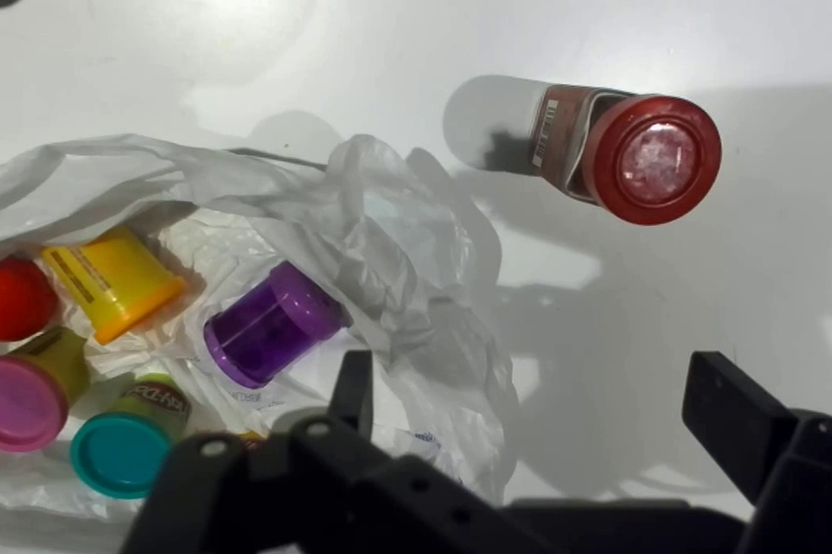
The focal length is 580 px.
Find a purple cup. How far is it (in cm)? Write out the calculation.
Position in the image: (270, 324)
Opposite edges: (245, 293), (297, 359)
Size in the image = sqrt((297 - 245)^2 + (359 - 293)^2) = 84 px
Real size: about 4.2 cm
Distance = focal length * real size / size in the image = 580 * 4.2 / 84 = 29.0 cm
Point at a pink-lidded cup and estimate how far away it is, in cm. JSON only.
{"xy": [11, 403], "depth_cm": 28.7}
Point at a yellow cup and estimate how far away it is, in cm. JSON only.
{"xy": [115, 278], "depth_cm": 27.6}
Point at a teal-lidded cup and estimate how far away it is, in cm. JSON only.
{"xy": [121, 454], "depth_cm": 30.0}
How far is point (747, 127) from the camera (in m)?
0.299
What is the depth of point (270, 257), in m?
0.309
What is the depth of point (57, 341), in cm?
30.9
